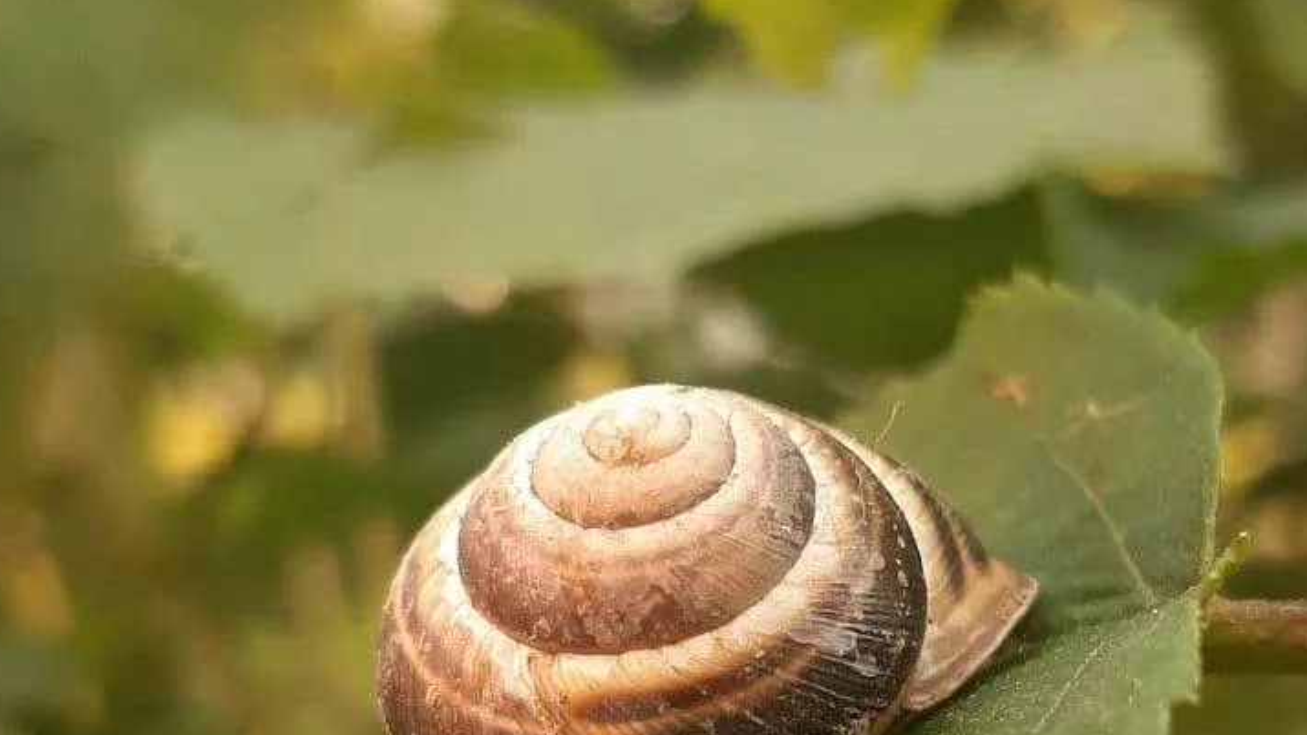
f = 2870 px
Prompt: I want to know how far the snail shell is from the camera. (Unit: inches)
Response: It's roughly 4 inches from the lens.

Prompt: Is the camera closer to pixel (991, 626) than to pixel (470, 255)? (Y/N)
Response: Y.

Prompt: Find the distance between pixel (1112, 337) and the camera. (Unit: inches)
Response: Approximately 4 inches.

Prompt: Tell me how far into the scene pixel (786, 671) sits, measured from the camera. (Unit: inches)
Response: 4 inches.

